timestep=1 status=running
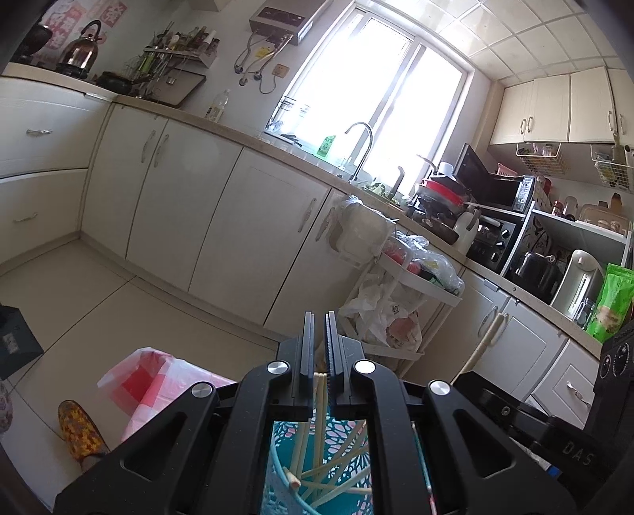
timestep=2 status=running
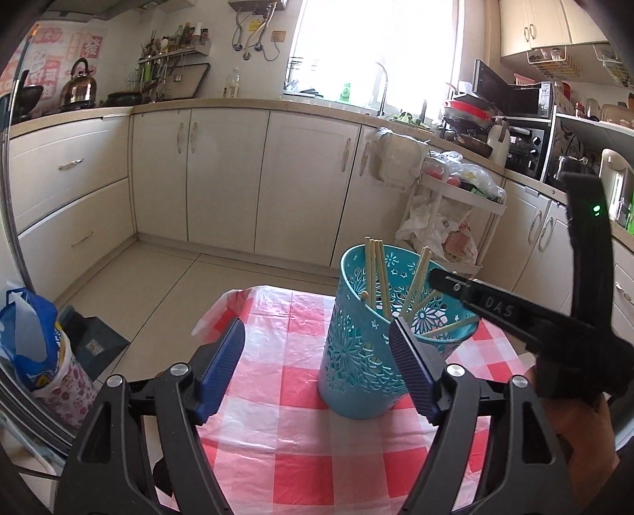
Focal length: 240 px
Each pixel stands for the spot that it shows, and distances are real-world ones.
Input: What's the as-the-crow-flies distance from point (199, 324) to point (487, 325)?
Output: 22.2 inches
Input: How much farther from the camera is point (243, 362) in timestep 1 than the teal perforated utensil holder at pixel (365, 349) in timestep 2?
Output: 28.3 inches
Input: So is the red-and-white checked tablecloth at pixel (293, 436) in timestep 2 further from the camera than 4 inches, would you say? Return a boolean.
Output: true
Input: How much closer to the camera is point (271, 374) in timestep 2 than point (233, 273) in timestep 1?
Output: 27.6 inches
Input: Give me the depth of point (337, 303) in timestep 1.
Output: 40.2 inches
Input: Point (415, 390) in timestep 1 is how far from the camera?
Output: 2.8 inches
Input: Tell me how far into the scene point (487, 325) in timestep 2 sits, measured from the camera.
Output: 15.3 inches
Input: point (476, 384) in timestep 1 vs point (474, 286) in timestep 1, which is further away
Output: point (474, 286) in timestep 1
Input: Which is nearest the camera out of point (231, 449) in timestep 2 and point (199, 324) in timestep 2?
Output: point (231, 449) in timestep 2
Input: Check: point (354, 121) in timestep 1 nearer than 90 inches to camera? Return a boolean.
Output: true
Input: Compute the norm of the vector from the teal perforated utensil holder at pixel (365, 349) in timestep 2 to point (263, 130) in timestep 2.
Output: 37.3 inches
